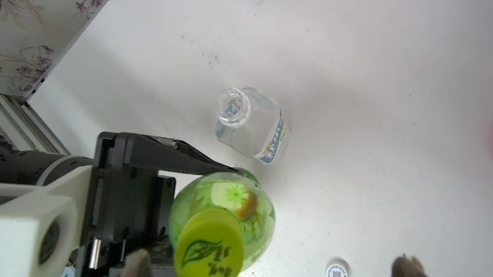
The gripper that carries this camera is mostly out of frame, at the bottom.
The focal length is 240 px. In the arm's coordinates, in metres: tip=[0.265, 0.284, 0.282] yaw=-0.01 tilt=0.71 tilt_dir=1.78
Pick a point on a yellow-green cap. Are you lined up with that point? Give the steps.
Yellow-green cap: at (211, 251)
Where the gripper would land if lowered straight down: (301, 214)
Gap right in the image ≈ -0.025 m
Gap up in the image ≈ 0.005 m (as if seen from straight overhead; perspective puts the point's pixel below the landing spot)
Image right, in the arm's axes = (cos(yaw), sin(yaw)) = (cos(-0.01), sin(-0.01)) = (1.000, -0.010)
Image up, in the arm's axes = (-sin(yaw), cos(yaw)) = (0.010, 1.000)
Move = gap right × image right + gap up × image up = -0.025 × (1.000, -0.010) + 0.005 × (0.010, 1.000) = (-0.025, 0.005) m
Target = tip + move = (0.265, 0.284) + (-0.025, 0.005) = (0.240, 0.289) m
Length of the move = √((-0.025)² + 0.005²) = 0.025 m
Lined up (within 0.02 m)? 0.025 ≥ 0.02, so no
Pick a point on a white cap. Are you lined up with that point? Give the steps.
White cap: at (337, 267)
Where the gripper would land if lowered straight down: (301, 214)
Gap right in the image ≈ 0.048 m
Gap up in the image ≈ -0.066 m
Image right, in the arm's axes = (cos(yaw), sin(yaw)) = (cos(-0.01), sin(-0.01)) = (1.000, -0.010)
Image up, in the arm's axes = (-sin(yaw), cos(yaw)) = (0.010, 1.000)
Move = gap right × image right + gap up × image up = 0.048 × (1.000, -0.010) + (-0.066) × (0.010, 1.000) = (0.047, -0.066) m
Target = tip + move = (0.265, 0.284) + (0.047, -0.066) = (0.312, 0.218) m
Length of the move = √(0.047² + (-0.066)²) = 0.081 m
Lined up (within 0.02 m)? 0.081 ≥ 0.02, so no
